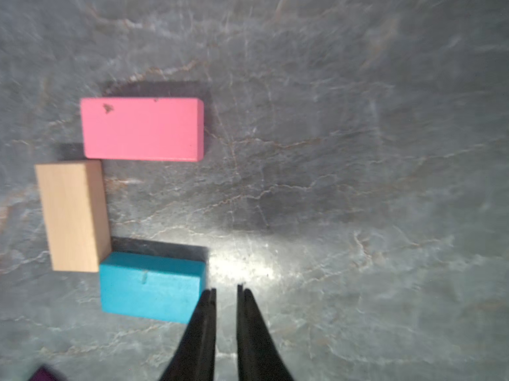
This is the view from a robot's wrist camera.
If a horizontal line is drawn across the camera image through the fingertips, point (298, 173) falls above it.
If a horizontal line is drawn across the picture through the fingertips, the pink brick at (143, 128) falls above it.
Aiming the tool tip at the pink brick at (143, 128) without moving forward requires 4.0 centimetres left and 6.0 centimetres up.
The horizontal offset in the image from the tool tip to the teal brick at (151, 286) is 4.1 centimetres left.
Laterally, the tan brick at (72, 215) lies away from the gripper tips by 8.4 centimetres left.
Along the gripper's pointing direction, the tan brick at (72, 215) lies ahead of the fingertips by 3.8 centimetres.
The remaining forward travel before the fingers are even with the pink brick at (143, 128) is 4.6 centimetres.
